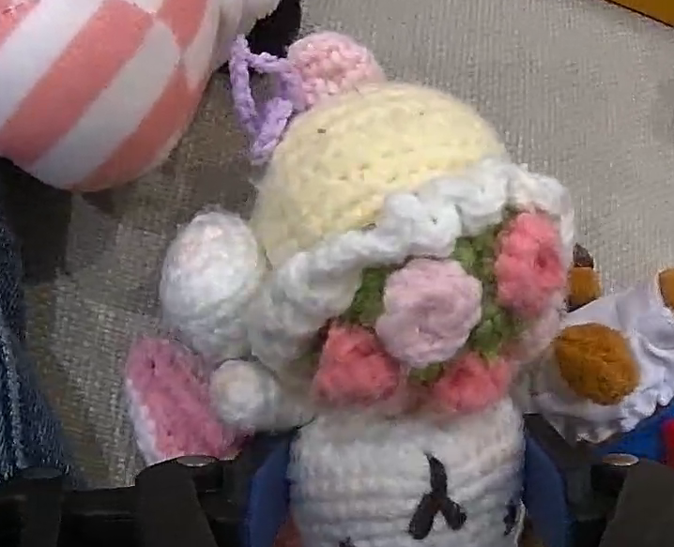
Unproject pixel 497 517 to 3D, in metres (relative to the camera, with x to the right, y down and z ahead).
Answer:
(0.025, 0.040, 0.106)

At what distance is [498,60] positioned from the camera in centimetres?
21.1

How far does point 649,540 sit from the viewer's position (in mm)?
71

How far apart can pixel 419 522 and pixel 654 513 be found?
0.04 metres

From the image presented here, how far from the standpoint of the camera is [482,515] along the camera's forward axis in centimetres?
10.5

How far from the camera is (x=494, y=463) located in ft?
0.35

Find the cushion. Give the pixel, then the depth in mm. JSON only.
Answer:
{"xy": [548, 78], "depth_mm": 214}

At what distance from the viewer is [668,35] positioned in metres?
0.24

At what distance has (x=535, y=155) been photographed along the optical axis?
0.20m

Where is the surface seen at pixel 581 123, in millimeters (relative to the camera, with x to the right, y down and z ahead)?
(78, -49, 211)

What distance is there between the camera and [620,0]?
23.5 cm

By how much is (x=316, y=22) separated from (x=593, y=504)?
159 mm

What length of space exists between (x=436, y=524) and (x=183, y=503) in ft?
0.13

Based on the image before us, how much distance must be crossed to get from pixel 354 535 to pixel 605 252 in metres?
0.13

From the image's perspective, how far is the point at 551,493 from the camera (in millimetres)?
97

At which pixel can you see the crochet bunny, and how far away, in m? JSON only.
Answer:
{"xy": [408, 510], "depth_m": 0.105}
